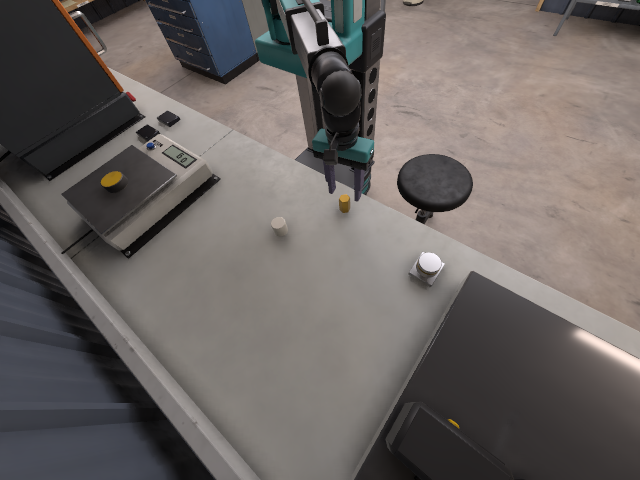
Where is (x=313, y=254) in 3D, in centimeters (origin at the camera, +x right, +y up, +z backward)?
(-1.7, -3.9, -73.7)

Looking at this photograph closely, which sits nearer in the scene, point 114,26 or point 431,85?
point 431,85

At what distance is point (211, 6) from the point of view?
7.969 ft

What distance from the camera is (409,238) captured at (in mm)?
731

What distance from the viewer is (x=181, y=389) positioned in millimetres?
592

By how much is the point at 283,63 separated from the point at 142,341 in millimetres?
1039

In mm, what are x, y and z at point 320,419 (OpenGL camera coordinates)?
(1, -354, -547)

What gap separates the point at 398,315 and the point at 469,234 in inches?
52.52

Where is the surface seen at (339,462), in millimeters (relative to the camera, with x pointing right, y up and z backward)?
(36, -409, -509)

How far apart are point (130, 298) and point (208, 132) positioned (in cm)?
65.4

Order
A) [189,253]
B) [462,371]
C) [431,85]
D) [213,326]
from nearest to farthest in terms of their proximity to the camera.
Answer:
[462,371] → [213,326] → [189,253] → [431,85]

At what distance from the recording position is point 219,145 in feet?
3.307

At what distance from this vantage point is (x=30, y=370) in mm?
489

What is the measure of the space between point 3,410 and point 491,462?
0.641m

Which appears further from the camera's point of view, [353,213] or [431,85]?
[431,85]

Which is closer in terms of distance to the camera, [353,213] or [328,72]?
[328,72]

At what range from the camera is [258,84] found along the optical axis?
111.85 inches

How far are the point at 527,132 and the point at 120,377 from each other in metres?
2.763

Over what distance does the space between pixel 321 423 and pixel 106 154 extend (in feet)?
3.858

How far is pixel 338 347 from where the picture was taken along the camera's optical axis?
61.1 cm

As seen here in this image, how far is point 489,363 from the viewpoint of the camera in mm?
504

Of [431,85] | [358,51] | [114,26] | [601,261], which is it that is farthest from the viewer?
[114,26]

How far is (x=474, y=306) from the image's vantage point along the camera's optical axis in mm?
558
